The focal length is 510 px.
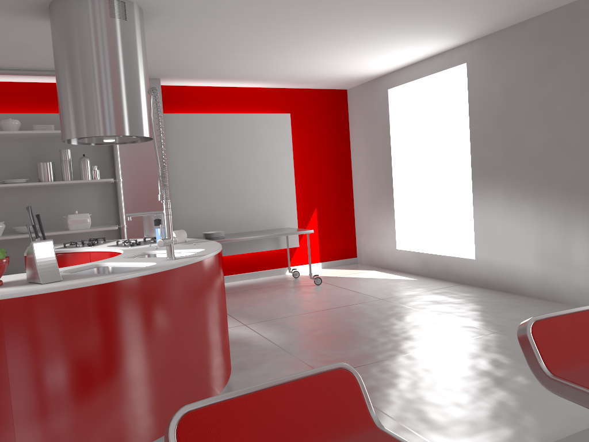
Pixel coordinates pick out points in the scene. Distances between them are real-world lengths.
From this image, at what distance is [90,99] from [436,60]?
3.93 metres

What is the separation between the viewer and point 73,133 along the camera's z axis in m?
3.51

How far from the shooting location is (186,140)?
6.26m

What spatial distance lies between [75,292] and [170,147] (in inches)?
169

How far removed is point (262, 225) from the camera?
672 centimetres

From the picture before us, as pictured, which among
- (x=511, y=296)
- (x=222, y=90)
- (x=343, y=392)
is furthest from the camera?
(x=222, y=90)

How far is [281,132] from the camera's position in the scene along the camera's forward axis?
22.3 ft

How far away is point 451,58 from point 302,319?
3274 millimetres

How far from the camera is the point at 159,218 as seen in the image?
3716 millimetres

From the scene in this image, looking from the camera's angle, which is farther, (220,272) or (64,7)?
(64,7)

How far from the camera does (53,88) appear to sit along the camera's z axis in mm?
5880

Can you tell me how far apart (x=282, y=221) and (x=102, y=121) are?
11.8ft

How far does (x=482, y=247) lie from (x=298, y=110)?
10.6 ft

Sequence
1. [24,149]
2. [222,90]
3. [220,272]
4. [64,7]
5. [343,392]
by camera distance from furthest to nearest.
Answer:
[222,90] > [24,149] > [64,7] > [220,272] > [343,392]

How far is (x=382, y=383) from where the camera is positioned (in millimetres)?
3072

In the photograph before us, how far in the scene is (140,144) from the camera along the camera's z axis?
5.95 m

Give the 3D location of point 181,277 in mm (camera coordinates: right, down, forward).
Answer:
(-558, 280, 2520)

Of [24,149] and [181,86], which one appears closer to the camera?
[24,149]

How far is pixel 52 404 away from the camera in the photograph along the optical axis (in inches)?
80.8

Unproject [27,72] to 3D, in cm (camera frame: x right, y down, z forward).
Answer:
(-272, -152, 520)

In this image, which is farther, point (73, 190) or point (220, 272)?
point (73, 190)

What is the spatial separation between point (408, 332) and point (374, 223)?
327 centimetres

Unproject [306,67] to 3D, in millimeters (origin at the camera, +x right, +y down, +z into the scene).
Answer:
(138, -1798, 5984)
